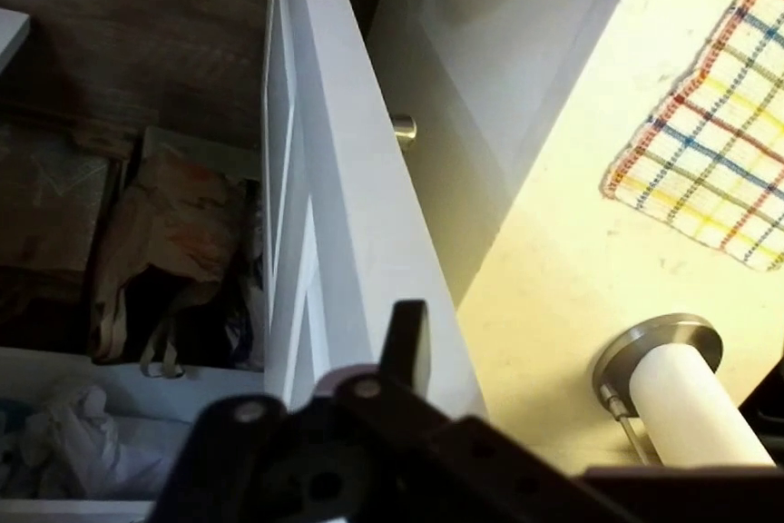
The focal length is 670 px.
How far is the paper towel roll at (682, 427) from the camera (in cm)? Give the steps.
Actual span ≈ 10.2 cm
Endpoints: (655, 446), (728, 397)
Span in pixels = √((728 − 655)² + (446 − 397)²) = 88 px
Depth = focal length × actual span ÷ span in pixels = 670 × 10.2 ÷ 88 = 77.7 cm
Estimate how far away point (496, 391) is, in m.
0.789
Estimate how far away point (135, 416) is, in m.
1.131
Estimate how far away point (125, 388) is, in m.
1.110
